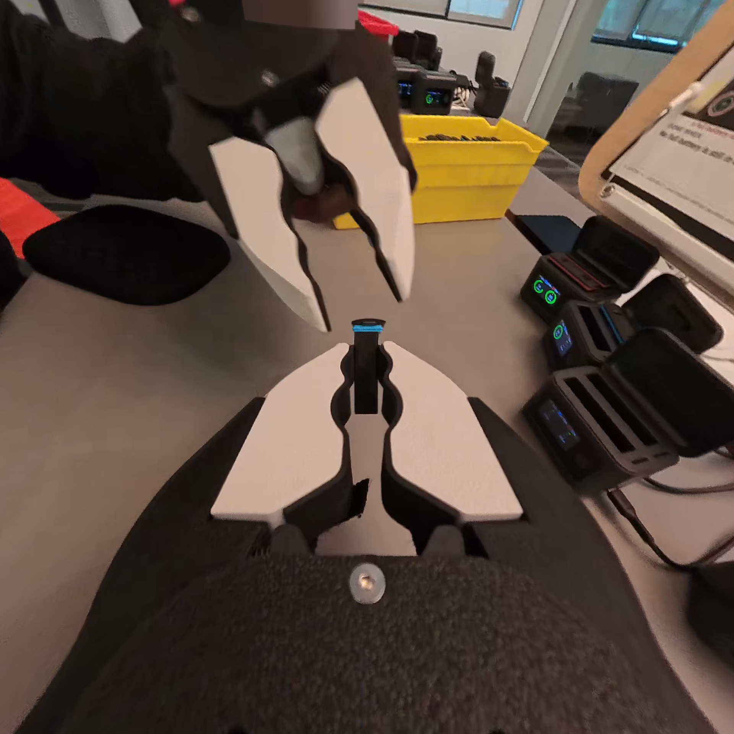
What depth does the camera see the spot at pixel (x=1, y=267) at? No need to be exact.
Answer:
~27cm
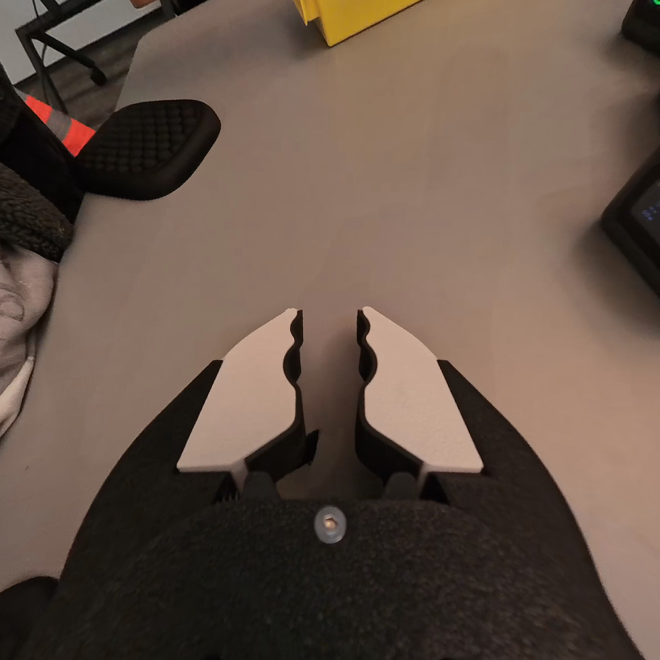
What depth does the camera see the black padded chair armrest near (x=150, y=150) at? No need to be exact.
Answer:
~27cm
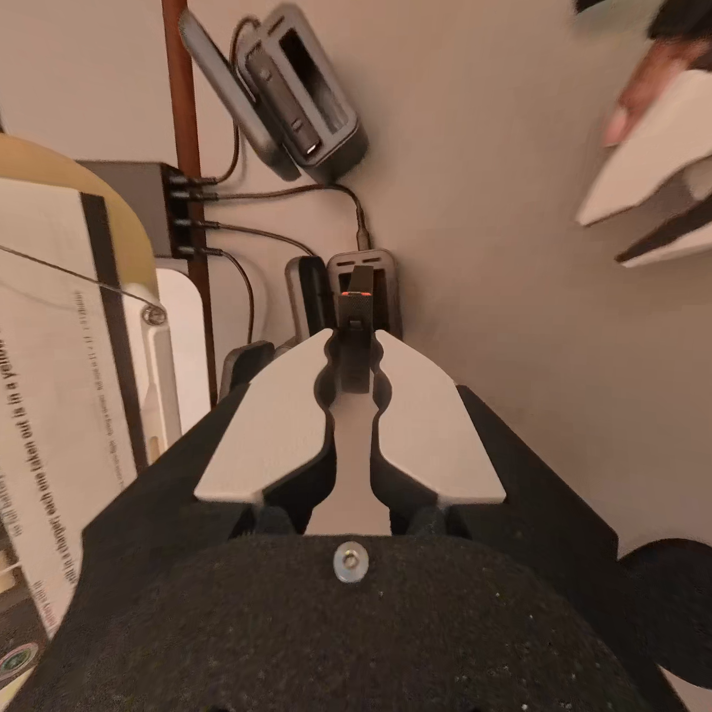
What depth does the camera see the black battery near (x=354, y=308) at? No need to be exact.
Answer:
~13cm
